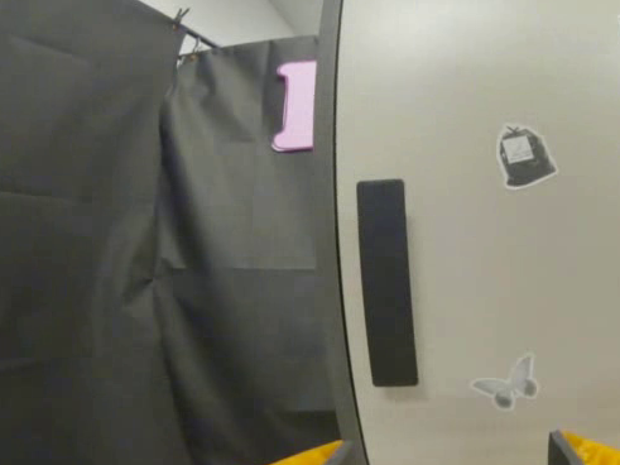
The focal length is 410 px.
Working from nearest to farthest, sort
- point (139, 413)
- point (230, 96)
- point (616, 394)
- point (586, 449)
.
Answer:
1. point (586, 449)
2. point (616, 394)
3. point (139, 413)
4. point (230, 96)

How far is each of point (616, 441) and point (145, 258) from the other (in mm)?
1099

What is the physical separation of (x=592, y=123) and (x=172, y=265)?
1.060 metres

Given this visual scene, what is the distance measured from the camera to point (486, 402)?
0.252m

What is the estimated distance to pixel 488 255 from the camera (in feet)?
0.846

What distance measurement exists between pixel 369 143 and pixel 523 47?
0.508 ft

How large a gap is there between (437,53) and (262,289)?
2.694ft

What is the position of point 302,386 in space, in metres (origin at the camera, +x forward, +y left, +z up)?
(0.951, 0.043, -0.428)

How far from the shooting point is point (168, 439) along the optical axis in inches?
36.01

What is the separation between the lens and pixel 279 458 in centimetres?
95.7

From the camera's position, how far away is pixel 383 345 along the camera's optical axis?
0.266m

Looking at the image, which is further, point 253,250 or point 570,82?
point 253,250

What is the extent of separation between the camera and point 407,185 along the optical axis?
0.279 m

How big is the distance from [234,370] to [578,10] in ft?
3.521

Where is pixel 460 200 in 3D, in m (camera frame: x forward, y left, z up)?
(0.266, -0.104, 0.026)

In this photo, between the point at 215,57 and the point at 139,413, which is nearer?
the point at 139,413

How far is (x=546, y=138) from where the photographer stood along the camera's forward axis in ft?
0.817

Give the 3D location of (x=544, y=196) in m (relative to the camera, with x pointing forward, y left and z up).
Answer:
(0.247, -0.163, 0.030)

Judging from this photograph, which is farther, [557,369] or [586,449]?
[557,369]

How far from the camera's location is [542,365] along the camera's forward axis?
0.241 metres

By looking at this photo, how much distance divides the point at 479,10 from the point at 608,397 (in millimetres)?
381

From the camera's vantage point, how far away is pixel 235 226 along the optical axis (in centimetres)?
110.3

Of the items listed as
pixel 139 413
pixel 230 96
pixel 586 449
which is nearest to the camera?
pixel 586 449
